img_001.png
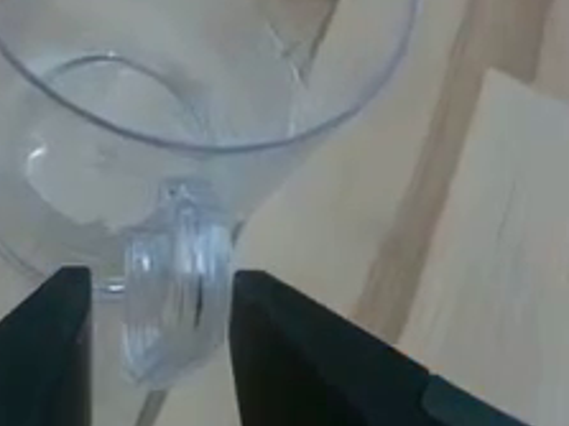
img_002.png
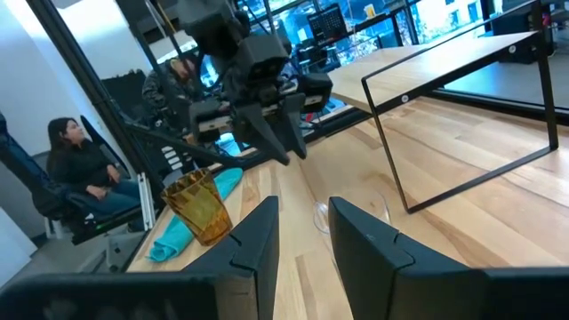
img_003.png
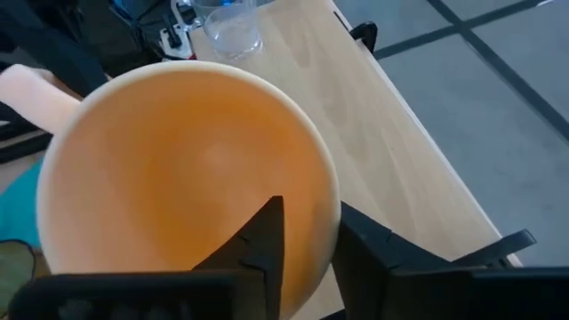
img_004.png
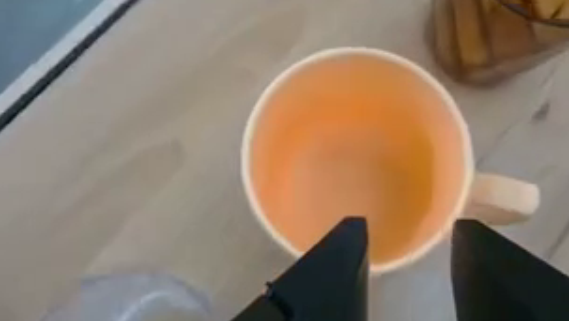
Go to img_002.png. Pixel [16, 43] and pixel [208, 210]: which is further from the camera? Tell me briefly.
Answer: Pixel [16, 43].
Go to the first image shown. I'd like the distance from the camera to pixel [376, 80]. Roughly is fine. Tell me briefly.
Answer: About 225mm from the camera.
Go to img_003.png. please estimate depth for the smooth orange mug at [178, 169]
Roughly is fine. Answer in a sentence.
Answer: I'd estimate 131mm.
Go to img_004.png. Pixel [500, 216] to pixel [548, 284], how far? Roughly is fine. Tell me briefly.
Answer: Around 190mm.
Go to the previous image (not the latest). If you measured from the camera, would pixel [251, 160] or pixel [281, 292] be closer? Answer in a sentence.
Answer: I'd say pixel [281, 292].
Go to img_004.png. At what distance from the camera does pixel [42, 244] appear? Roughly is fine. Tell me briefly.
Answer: Somewhere near 323mm.
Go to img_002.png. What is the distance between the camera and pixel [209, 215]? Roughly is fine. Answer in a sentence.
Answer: It's about 484mm away.
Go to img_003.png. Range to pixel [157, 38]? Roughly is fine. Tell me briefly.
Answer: 448mm.
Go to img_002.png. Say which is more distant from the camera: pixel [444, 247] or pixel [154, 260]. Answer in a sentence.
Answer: It's pixel [154, 260].
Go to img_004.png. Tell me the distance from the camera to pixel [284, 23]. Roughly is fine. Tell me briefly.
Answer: Somewhere near 348mm.
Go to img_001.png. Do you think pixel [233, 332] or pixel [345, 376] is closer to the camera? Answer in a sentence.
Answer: It looks like pixel [345, 376] is nearer.
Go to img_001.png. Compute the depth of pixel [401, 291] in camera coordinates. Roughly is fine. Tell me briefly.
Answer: About 210mm from the camera.
